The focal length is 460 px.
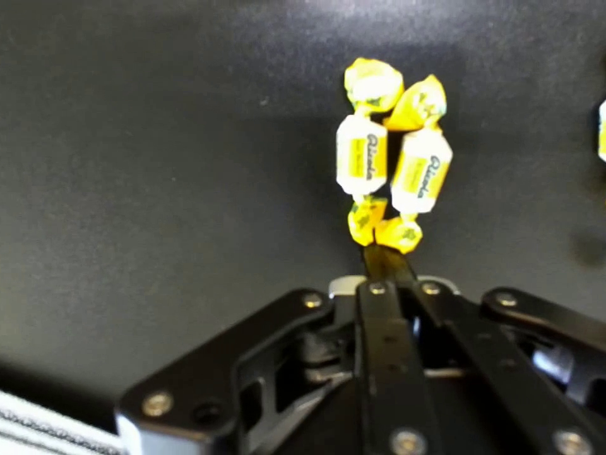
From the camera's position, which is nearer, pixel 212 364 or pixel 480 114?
pixel 212 364

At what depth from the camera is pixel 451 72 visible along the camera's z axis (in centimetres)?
15.2

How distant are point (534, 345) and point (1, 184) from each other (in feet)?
0.581

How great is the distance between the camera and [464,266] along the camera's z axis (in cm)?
17.6

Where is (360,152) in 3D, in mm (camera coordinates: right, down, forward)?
(18, -24, 148)

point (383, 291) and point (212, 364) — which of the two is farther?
point (383, 291)

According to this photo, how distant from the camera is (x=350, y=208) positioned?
0.550 feet

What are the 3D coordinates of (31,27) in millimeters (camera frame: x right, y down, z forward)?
(-86, -63, 146)

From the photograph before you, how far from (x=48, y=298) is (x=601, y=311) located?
217mm

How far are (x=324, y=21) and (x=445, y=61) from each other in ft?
0.136

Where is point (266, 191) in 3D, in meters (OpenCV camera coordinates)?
(-0.013, -0.013, 0.165)

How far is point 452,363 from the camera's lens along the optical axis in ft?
0.336

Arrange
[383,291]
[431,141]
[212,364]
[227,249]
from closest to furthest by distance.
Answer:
[212,364], [383,291], [431,141], [227,249]

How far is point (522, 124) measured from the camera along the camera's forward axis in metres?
0.158

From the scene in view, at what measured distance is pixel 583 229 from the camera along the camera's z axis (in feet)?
0.562

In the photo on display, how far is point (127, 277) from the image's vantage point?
176mm

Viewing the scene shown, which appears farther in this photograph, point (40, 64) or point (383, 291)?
point (40, 64)

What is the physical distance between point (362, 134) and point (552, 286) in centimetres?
9.9

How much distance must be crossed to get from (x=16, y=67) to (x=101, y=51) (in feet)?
0.095

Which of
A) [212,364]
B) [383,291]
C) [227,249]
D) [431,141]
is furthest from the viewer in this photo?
[227,249]

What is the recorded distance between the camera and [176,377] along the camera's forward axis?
0.302 feet

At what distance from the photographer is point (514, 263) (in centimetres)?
17.6
